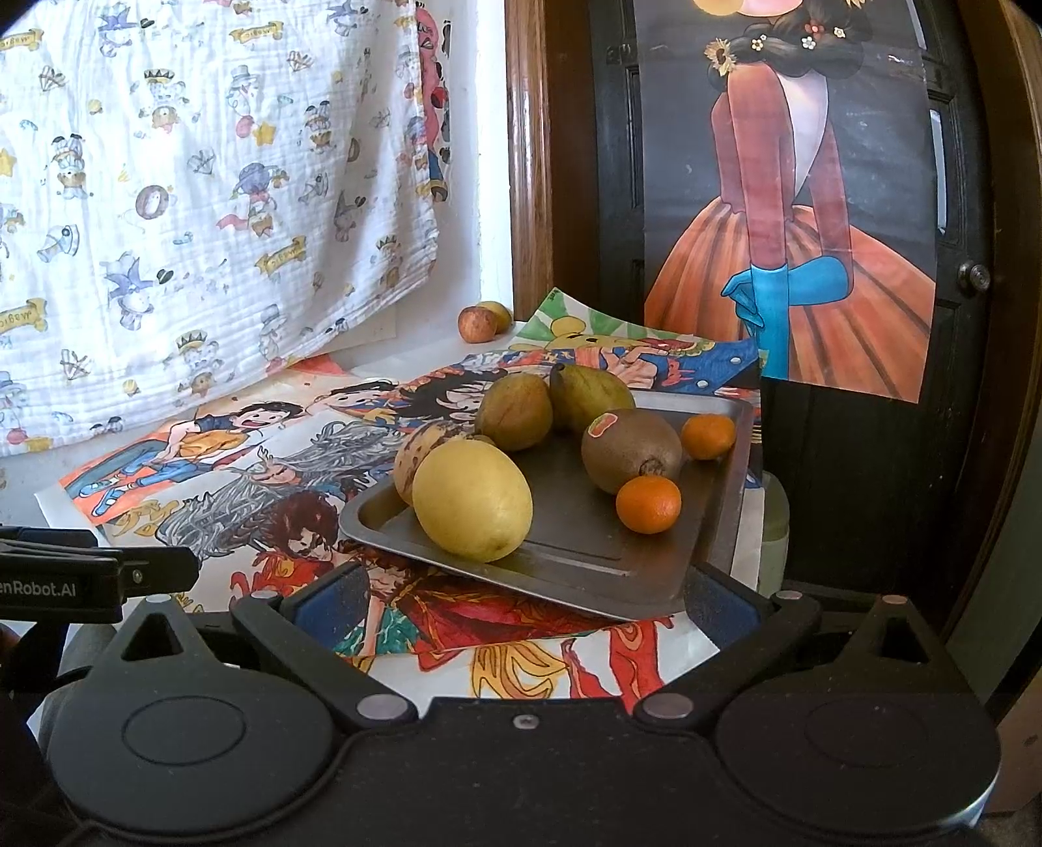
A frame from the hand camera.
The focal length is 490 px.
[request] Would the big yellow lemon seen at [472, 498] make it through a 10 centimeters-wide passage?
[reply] Yes
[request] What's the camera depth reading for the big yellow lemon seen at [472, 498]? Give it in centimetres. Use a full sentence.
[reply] The range from the camera to the big yellow lemon seen at [472, 498] is 21.1 centimeters.
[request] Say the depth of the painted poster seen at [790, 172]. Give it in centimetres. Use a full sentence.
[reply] Measured from the camera, the painted poster seen at [790, 172] is 69.6 centimeters away.
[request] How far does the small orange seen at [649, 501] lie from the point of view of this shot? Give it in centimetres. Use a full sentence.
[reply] The camera depth at the small orange seen at [649, 501] is 23.8 centimeters.
